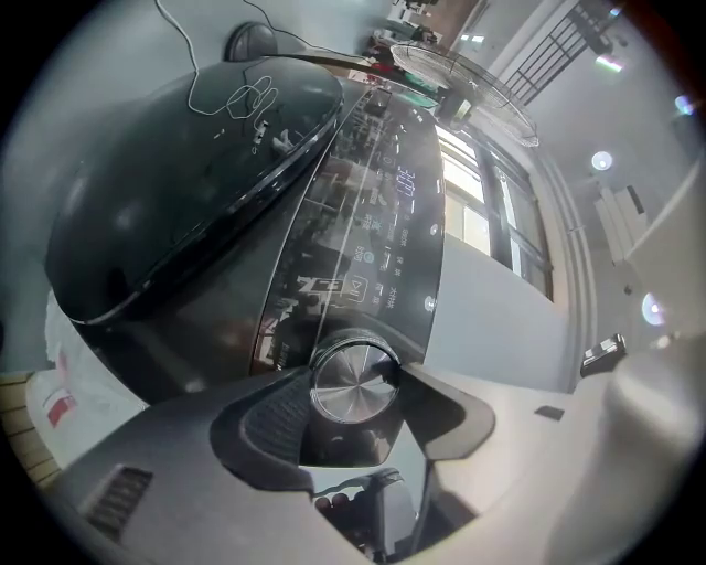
Tell me the distance from the camera to point [423, 317]. Measure in centimeters. No need to be exact. Leave out the unit.
12
Looking at this photo, would you say point [415, 270] is nearer to the camera than point [381, 363]?
No
Let me know the depth of the dial at [353, 382]. Measure in centimeters. No need to be exact. Leave out the unit.
9
how far is it the dial at [353, 382] to point [400, 192]
Measure in centimeters. No need to be exact. Leave out the unit.
16
Is point [345, 316] nearer the camera than point [398, 179], or is it the reverse?
point [345, 316]
Depth reading at point [236, 281]? Measure in centimeters. No need to be exact. Leave out the unit.
10
Distance between point [398, 179] and point [423, 317] please
Measure in centimeters. No need to be exact. Leave out the unit.
13
